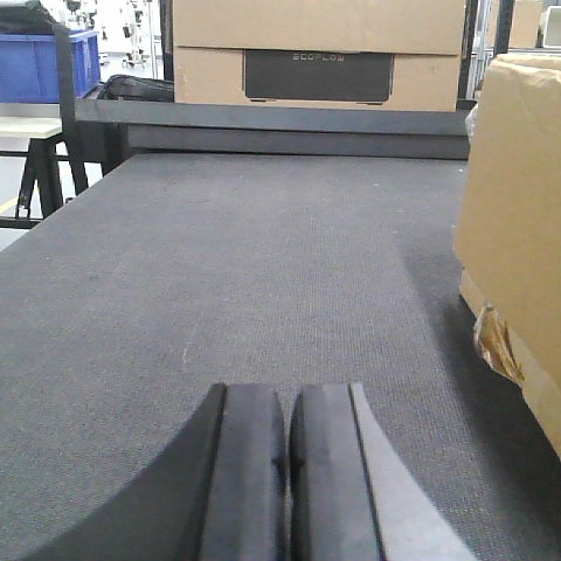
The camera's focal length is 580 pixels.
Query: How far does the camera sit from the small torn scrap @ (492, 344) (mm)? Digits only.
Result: 386
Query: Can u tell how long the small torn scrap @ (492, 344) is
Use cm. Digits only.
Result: 4.6
